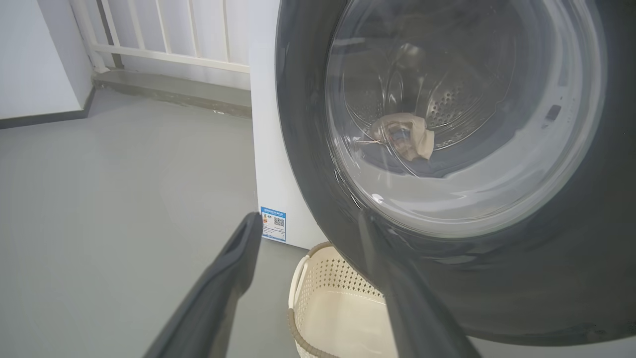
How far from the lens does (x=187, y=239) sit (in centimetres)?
64.8

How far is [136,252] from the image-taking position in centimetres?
59.9

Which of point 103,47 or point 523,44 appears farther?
point 103,47

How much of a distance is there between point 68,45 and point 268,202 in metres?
1.299

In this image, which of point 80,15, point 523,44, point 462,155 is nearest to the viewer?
point 523,44

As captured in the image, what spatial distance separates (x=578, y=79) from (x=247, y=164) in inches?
35.18

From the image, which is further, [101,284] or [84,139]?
[84,139]

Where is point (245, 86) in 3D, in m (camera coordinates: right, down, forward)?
(-0.400, -0.480, 1.337)

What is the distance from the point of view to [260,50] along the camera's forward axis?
37.9 cm

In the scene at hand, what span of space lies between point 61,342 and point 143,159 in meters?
0.639

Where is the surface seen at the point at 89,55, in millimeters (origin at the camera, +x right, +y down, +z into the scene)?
(-1251, -642, 1257)

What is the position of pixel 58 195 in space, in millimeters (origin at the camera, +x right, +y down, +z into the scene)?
(-821, 70, 727)

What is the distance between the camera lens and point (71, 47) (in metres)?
1.053

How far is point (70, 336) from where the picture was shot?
1.415ft

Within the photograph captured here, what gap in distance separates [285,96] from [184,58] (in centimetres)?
114.6

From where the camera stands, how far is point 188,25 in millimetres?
1120

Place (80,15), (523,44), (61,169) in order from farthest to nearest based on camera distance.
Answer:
(80,15), (61,169), (523,44)

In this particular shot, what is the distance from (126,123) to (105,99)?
0.376 m

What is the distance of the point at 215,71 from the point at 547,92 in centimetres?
139.1

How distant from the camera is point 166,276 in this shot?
559mm

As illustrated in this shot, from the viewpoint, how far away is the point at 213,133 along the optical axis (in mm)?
1114

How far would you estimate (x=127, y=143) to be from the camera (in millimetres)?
987

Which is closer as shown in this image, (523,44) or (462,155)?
(523,44)
